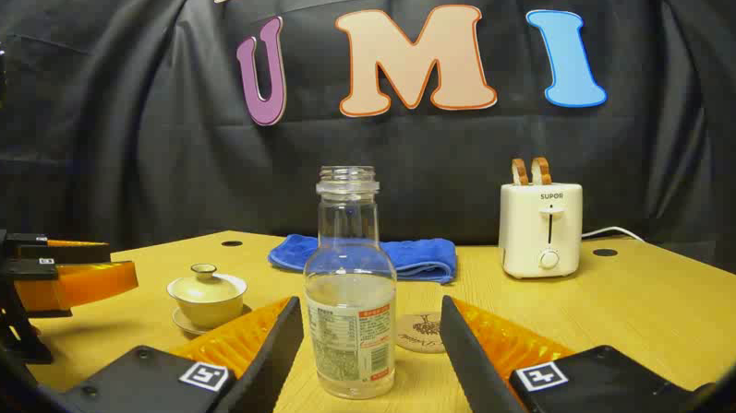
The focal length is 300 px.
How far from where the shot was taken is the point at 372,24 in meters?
0.54

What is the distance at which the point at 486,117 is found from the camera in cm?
50.9

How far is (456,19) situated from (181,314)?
0.72m

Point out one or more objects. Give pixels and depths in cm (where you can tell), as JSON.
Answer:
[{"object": "water bottle", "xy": [350, 296]}, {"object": "folded blue towel", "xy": [423, 259], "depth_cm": 41.5}, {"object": "white toaster", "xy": [541, 227], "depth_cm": 33.5}, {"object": "coaster", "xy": [422, 333], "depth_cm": 25.0}, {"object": "wooden table", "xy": [644, 313]}]

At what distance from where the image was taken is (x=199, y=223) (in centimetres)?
75.2

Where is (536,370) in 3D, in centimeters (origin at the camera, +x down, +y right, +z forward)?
(6.0, 5.0, 6.7)

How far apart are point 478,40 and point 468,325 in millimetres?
598

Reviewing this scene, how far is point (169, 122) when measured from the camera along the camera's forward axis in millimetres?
667

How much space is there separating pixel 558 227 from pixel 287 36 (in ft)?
2.48

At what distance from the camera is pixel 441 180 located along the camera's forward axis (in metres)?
0.56

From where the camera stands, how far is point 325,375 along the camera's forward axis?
0.16 meters

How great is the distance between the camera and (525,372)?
2.63 inches

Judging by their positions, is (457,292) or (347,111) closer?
(457,292)

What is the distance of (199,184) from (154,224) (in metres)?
0.20

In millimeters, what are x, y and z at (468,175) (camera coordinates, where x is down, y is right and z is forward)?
(-65, 195, 545)

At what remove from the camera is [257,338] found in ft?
0.34

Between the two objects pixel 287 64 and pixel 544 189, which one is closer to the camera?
pixel 544 189

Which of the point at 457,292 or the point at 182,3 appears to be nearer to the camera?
the point at 457,292
